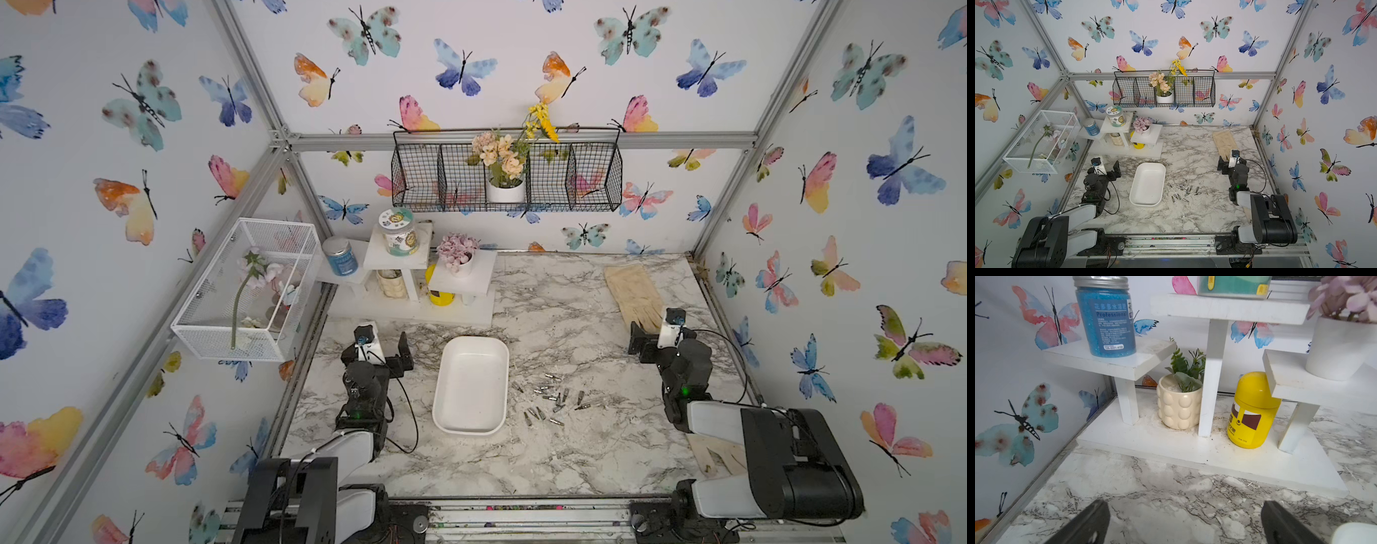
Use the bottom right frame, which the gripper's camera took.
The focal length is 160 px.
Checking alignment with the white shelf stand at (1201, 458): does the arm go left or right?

right

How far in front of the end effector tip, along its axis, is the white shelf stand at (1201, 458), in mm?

155 millimeters

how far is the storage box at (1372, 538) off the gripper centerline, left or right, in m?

right 0.185 meters

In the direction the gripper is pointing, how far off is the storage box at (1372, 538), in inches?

1.1 inches

